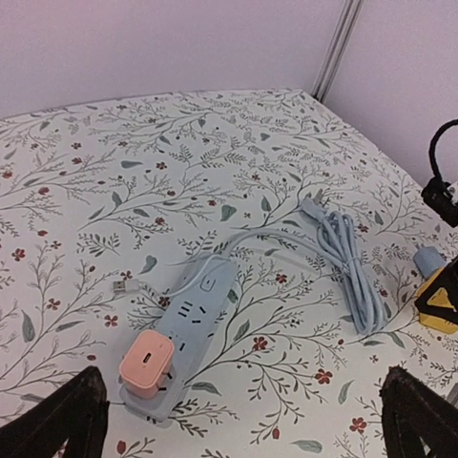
Under 8 cm from my fingertips to the blue-grey power strip at pixel (191,307)?
no
For alignment with the thin white lead at pixel (122,283), is a rightward move of the end effector required?
no
Please say whether the pink plug at pixel (146,362) lies to the right of the robot's hand.
no
what depth is the thin white lead at pixel (122,283) at
Use cm. Roughly is fine. Digits only.
31
How far is the pink plug at pixel (146,362) beyond where the jaws currently end, along the gripper axis? Use cm. Roughly is fine. Digits only.
8
